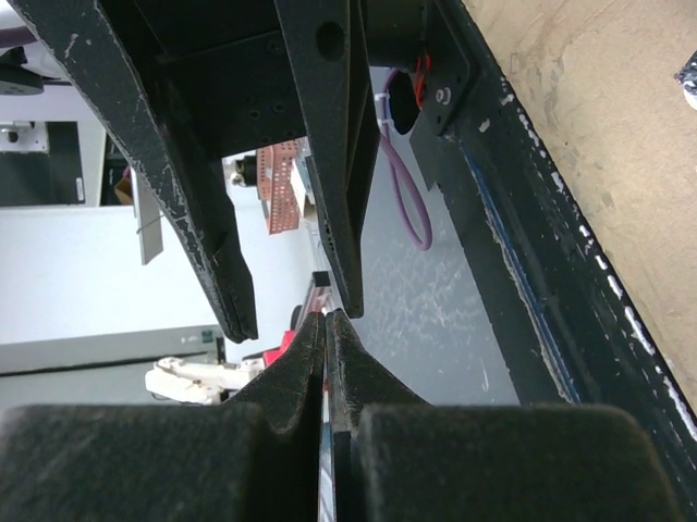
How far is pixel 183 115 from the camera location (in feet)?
0.489

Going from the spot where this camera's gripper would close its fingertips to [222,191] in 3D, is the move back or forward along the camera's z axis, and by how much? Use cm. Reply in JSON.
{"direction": "forward", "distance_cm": 1.9}

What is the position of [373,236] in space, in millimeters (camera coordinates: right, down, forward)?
(30, -30, 589)

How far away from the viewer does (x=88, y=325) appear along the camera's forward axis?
2698 millimetres

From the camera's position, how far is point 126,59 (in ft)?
0.392

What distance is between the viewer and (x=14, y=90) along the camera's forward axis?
41.7 cm

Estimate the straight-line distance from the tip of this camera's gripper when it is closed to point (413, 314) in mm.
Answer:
347

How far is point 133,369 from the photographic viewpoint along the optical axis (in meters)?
2.903

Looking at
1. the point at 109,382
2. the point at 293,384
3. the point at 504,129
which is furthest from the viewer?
the point at 109,382

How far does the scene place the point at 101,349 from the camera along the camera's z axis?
276.9 centimetres

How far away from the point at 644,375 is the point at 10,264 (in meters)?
3.351

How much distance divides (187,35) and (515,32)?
250mm

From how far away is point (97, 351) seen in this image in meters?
2.778

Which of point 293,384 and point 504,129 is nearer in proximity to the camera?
point 293,384

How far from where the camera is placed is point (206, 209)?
14.5 centimetres

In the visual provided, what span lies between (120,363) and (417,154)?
9.713 feet

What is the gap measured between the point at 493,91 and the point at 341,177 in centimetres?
24.7

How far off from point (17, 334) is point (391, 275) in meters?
2.840

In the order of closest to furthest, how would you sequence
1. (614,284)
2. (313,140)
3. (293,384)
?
(293,384)
(313,140)
(614,284)

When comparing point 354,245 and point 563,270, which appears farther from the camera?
point 563,270

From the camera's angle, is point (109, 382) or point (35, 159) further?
point (109, 382)

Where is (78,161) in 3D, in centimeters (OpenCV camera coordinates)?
(-64.1, -23.7, 109.9)

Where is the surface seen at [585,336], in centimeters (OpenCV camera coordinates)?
(13.4, 4.3, 27.1)

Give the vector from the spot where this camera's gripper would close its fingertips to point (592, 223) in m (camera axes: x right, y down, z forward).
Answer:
(0.142, -0.038, 0.116)

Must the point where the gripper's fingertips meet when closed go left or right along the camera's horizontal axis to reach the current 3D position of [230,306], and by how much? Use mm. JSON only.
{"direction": "left", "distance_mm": 30}

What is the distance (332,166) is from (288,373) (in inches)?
2.51

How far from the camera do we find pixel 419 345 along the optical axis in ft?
1.560
